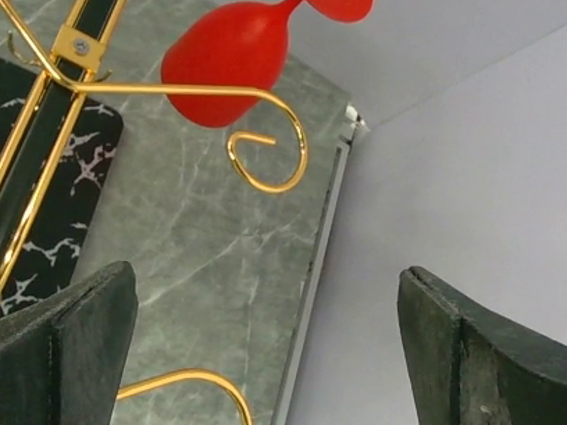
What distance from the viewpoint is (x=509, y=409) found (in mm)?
76

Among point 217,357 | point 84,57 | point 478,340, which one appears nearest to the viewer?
point 478,340

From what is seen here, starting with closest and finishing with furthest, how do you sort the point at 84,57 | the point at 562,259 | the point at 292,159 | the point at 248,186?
the point at 84,57
the point at 562,259
the point at 248,186
the point at 292,159

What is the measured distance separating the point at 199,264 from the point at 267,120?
0.195m

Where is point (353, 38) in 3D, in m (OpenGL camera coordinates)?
(0.081, 0.201, -0.627)

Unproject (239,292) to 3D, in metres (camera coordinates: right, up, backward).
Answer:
(-0.045, -0.083, -0.567)

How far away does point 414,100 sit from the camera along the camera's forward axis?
669 mm

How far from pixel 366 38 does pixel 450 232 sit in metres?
0.247

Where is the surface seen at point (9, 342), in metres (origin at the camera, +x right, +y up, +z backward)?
(-0.045, -0.021, -0.089)

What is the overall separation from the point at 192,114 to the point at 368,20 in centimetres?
26.4

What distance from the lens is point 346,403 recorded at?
0.539 meters

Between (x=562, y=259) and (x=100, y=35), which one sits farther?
(x=562, y=259)

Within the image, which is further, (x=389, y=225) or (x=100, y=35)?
(x=389, y=225)

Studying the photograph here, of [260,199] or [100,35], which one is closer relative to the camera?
[100,35]

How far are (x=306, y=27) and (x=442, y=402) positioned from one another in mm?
588

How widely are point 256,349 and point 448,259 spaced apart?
0.212m

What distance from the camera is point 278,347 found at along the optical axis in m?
0.577

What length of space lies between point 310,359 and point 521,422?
0.561 metres

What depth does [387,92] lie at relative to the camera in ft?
2.223

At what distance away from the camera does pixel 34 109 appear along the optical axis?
0.221 meters

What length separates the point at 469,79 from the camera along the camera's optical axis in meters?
0.603

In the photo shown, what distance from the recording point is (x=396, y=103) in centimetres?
68.7

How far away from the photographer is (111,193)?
20.41 inches
